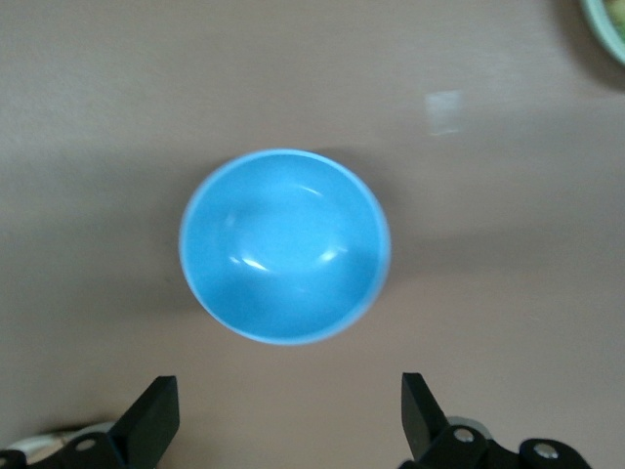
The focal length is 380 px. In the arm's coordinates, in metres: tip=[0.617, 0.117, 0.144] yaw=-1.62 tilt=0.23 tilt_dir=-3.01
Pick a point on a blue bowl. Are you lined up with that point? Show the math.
Blue bowl: at (285, 241)
Spot straight below the gripper: (294, 266)
Gap right in the image ≈ -0.006 m
Gap up in the image ≈ 0.020 m
Image right, in the arm's axes = (cos(yaw), sin(yaw)) = (cos(-1.62), sin(-1.62)) = (-0.049, -0.999)
Image up, in the arm's axes = (-sin(yaw), cos(yaw)) = (0.999, -0.049)
Move = gap right × image right + gap up × image up = -0.006 × (-0.049, -0.999) + 0.020 × (0.999, -0.049) = (0.020, 0.005) m
Goal = tip + move = (0.617, 0.117) + (0.020, 0.005) = (0.637, 0.122) m
Distance to move = √(0.020² + 0.005²) = 0.021 m
Lined up (within 0.02 m)? 0.021 ≥ 0.02, so no
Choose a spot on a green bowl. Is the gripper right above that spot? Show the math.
Green bowl: at (600, 20)
Spot straight below the gripper: (294, 266)
Gap right in the image ≈ 0.201 m
Gap up in the image ≈ 0.165 m
Image right, in the arm's axes = (cos(yaw), sin(yaw)) = (cos(-1.62), sin(-1.62)) = (-0.049, -0.999)
Image up, in the arm's axes = (-sin(yaw), cos(yaw)) = (0.999, -0.049)
Move = gap right × image right + gap up × image up = 0.201 × (-0.049, -0.999) + 0.165 × (0.999, -0.049) = (0.155, -0.209) m
Goal = tip + move = (0.617, 0.117) + (0.155, -0.209) = (0.772, -0.092) m
Distance to move = √(0.155² + (-0.209)²) = 0.260 m
Lined up (within 0.02 m)? 0.260 ≥ 0.02, so no
